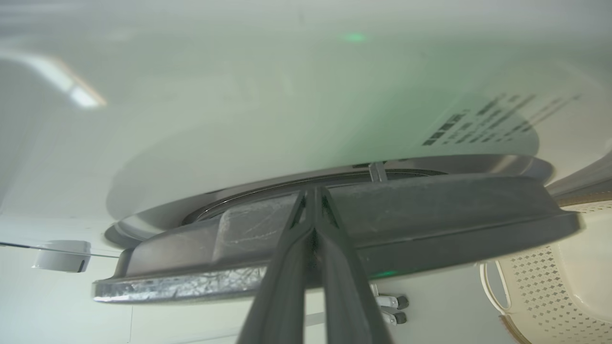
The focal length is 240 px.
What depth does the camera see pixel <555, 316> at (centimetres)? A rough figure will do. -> 38 centimetres.
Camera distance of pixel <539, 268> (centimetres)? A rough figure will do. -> 40 centimetres.
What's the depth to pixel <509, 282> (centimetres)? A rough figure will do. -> 40 centimetres.
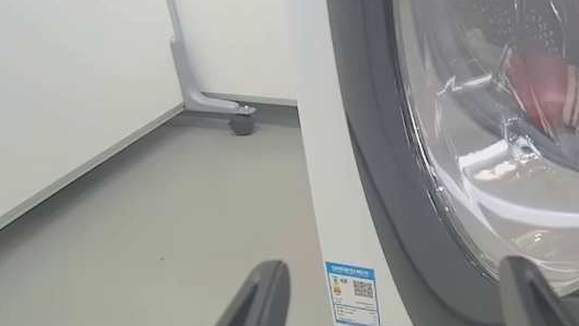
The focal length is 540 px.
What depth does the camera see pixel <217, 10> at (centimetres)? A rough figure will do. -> 128 centimetres.
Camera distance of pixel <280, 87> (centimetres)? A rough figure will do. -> 131 centimetres.
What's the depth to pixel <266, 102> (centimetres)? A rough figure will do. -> 136 centimetres.
